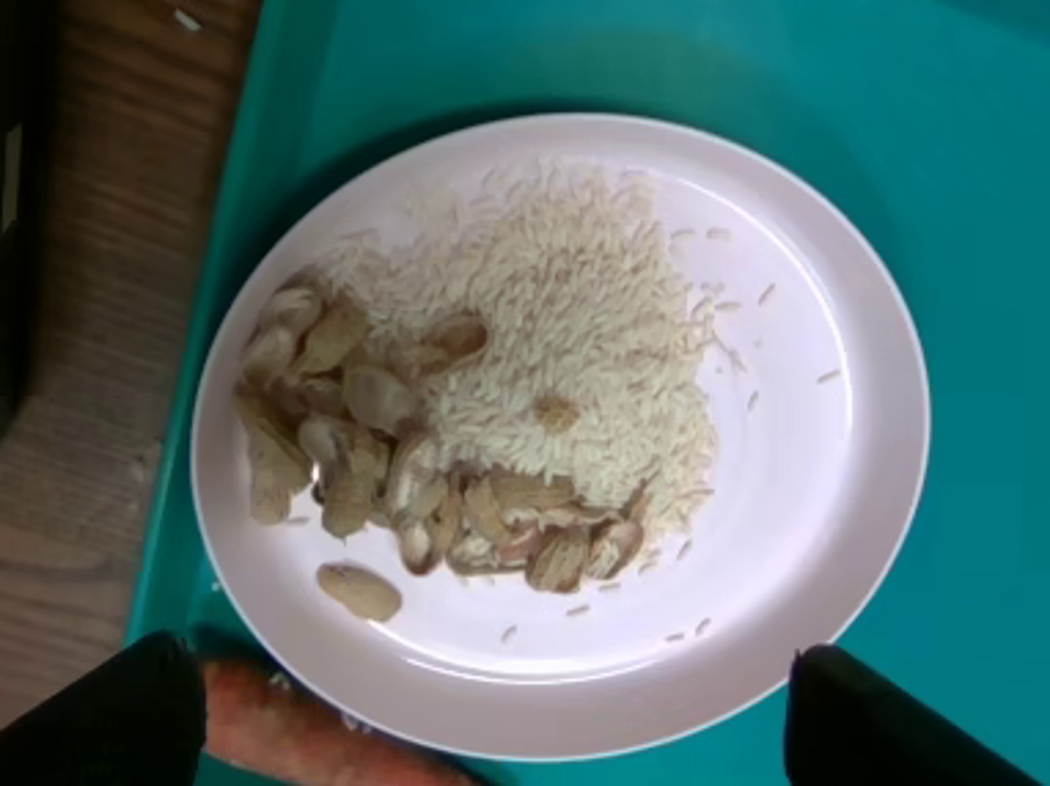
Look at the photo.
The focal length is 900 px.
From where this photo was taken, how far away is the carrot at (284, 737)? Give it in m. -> 0.258
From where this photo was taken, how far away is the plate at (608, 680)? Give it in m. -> 0.272
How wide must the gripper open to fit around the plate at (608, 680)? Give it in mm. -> 185
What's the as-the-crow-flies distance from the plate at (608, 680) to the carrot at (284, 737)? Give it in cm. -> 9.7
